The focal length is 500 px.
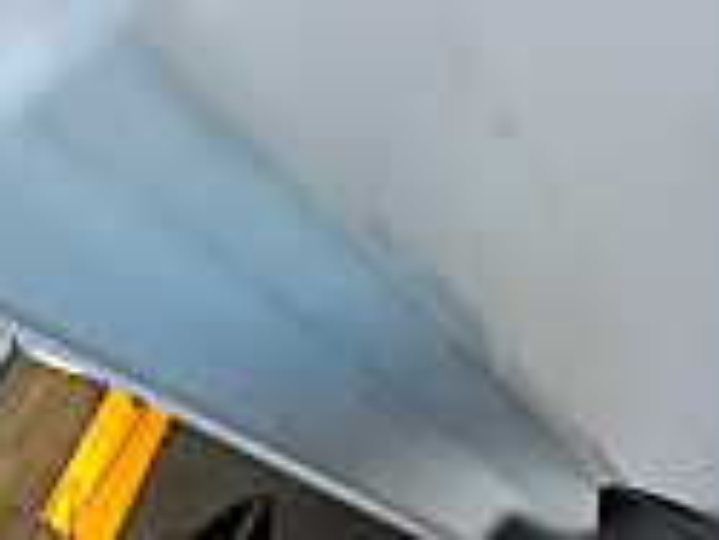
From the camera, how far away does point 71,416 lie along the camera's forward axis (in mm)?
2324

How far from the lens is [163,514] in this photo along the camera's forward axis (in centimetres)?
164.8

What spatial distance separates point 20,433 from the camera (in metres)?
2.568

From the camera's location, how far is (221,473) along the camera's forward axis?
1599 mm

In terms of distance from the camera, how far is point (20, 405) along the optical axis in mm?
2814

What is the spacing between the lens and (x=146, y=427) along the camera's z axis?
6.399 ft
